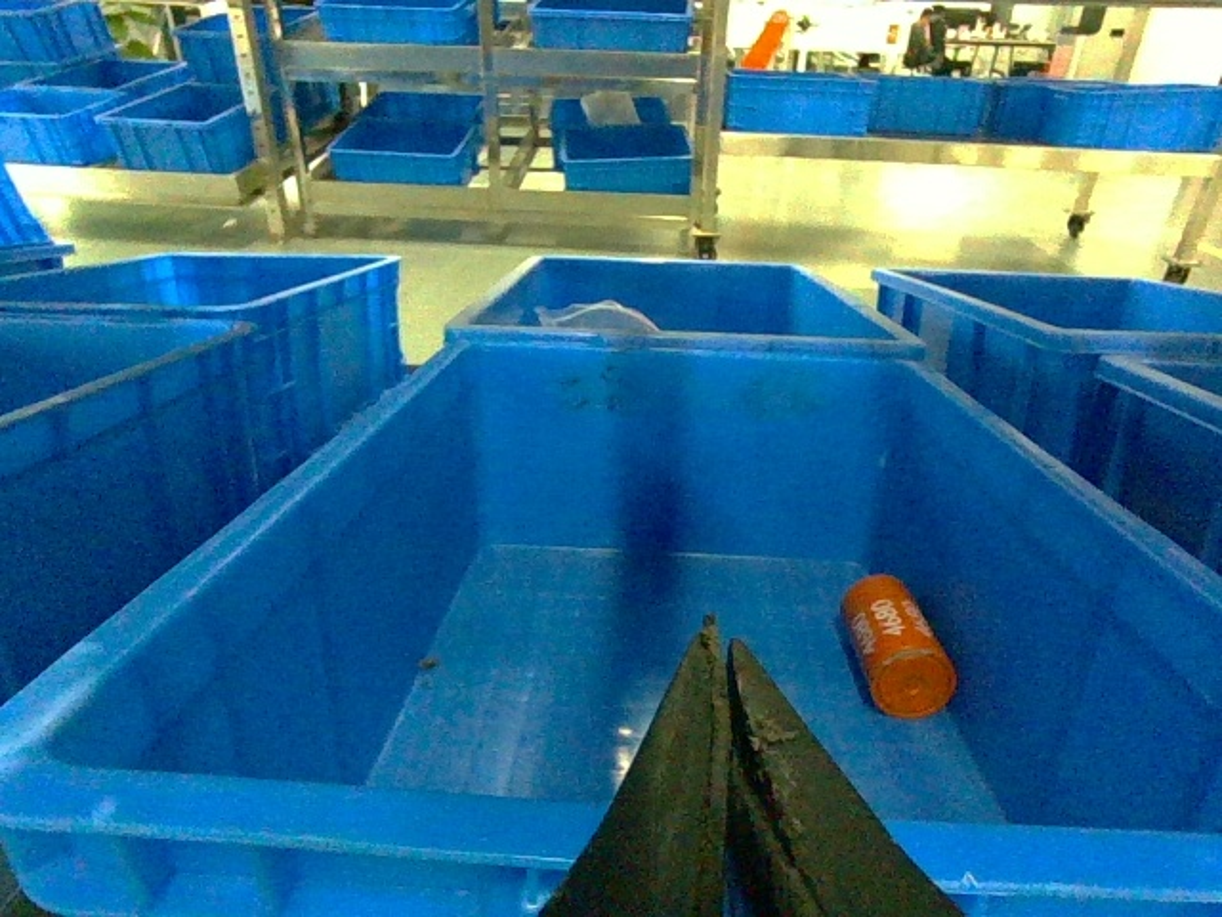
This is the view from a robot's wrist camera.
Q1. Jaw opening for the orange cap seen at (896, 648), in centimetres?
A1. Around 4.3 centimetres across.

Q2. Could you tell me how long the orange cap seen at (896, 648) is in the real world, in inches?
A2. I make the orange cap seen at (896, 648) about 3.4 inches.

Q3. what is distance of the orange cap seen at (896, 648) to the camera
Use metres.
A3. Close to 0.404 metres.

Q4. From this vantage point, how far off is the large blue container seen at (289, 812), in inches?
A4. The large blue container seen at (289, 812) sits about 5.8 inches away.

